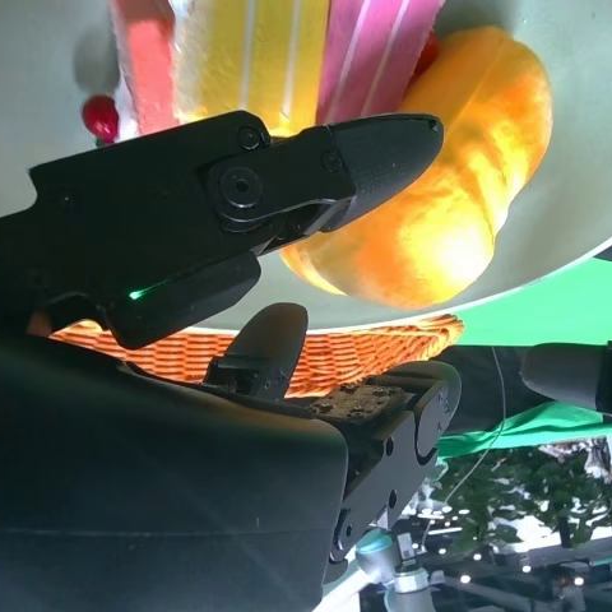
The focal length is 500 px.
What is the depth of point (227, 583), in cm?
6.2
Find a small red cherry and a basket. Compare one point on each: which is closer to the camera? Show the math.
Small red cherry: pixel (100, 115), depth ≈ 15.9 cm
Basket: pixel (334, 360), depth ≈ 42.8 cm
Depths: 15.9 < 42.8
Closer: small red cherry
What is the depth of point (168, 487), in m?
0.055
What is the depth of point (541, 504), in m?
3.544
